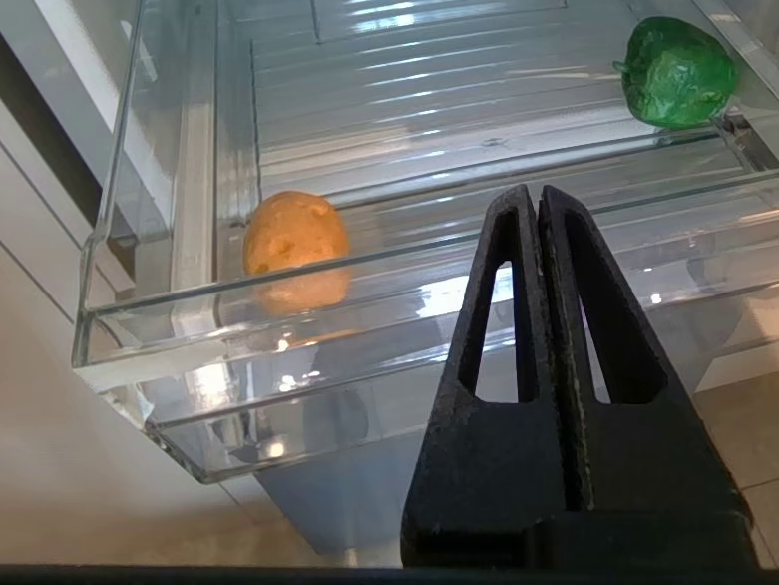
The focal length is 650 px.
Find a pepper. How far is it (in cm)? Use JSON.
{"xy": [675, 69], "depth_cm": 45.8}
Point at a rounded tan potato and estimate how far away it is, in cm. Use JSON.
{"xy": [294, 237], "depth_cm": 36.2}
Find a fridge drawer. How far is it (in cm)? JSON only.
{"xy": [356, 92], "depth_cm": 54.1}
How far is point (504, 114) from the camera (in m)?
0.535
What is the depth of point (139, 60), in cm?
38.9
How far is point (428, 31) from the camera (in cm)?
57.8
